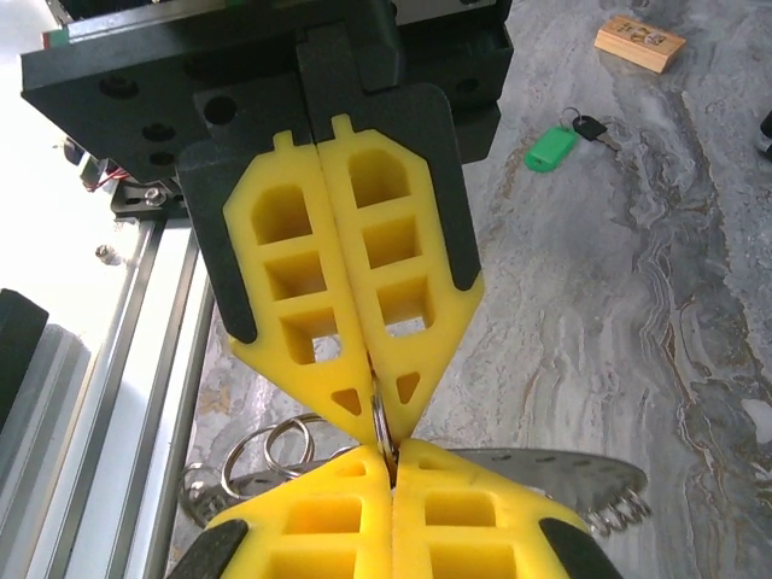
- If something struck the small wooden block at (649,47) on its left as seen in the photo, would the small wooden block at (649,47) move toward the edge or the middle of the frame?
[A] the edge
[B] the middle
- A
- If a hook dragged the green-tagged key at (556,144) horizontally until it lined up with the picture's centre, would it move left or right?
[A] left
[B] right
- A
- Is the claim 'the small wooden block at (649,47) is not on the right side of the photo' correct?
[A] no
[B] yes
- A
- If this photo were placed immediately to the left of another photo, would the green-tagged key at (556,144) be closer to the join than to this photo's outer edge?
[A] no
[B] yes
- B
